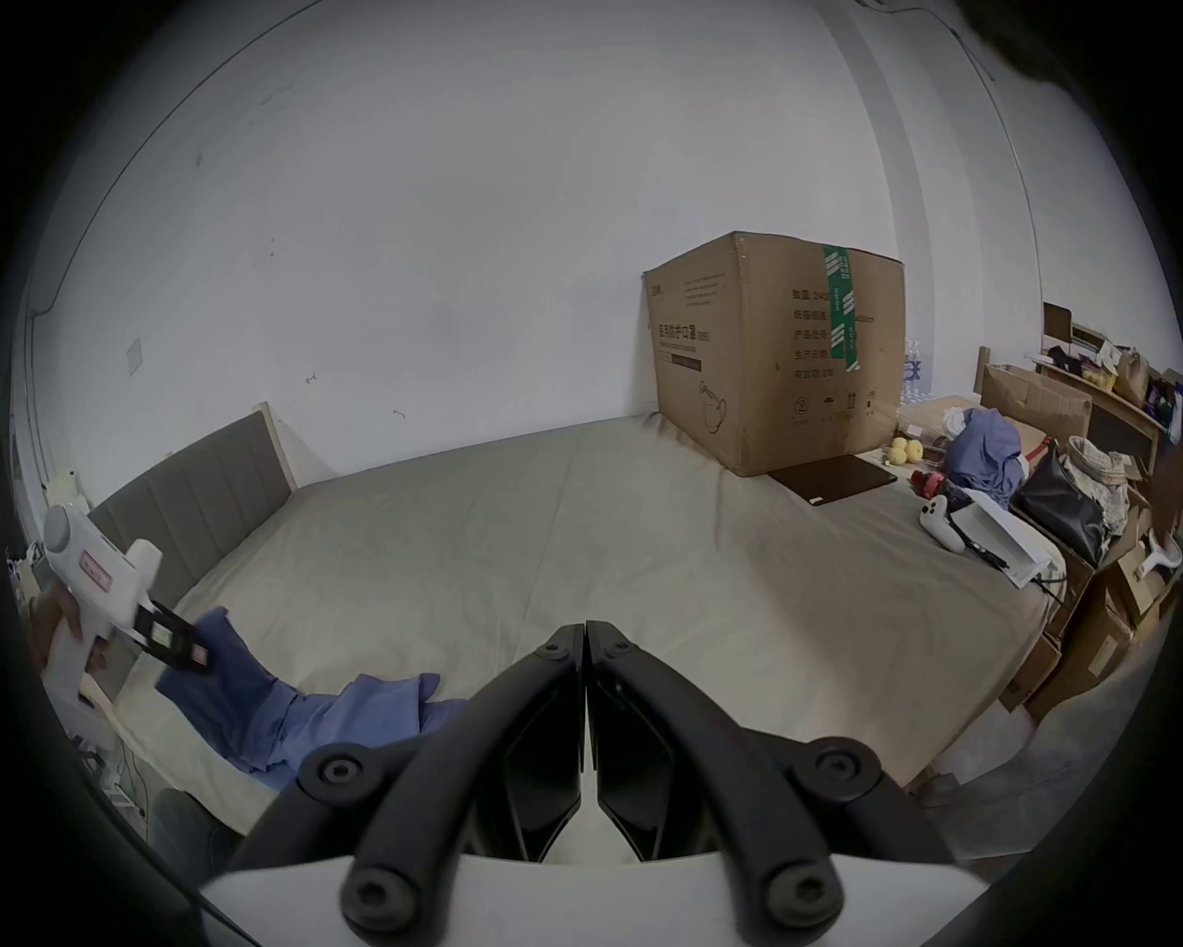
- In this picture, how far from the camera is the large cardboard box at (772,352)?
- Around 602 millimeters.
